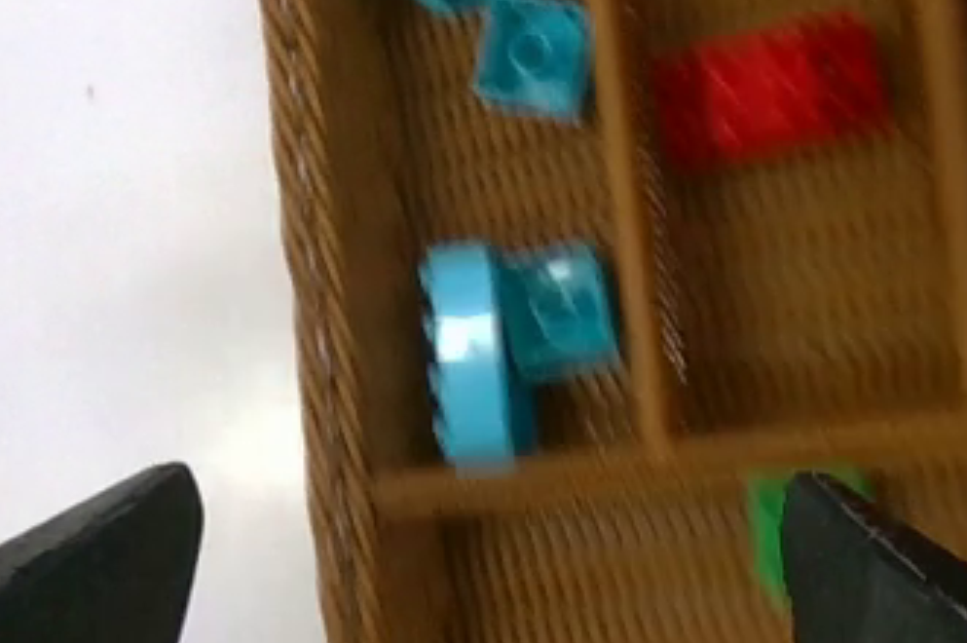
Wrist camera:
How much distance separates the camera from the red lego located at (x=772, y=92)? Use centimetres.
33.0 centimeters

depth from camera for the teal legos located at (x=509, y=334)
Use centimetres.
35.1 centimeters

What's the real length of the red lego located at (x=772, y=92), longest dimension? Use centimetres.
6.5 centimeters

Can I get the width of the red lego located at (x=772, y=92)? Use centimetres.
3.6 centimeters

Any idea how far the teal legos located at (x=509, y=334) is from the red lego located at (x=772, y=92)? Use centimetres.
10.5 centimeters

